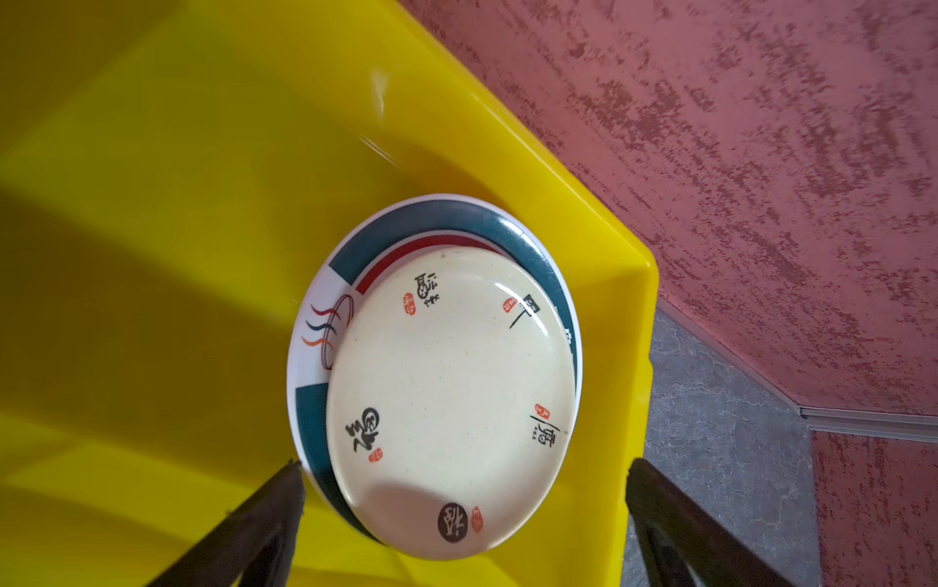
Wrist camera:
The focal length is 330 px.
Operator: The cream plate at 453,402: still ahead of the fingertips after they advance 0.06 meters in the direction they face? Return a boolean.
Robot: True
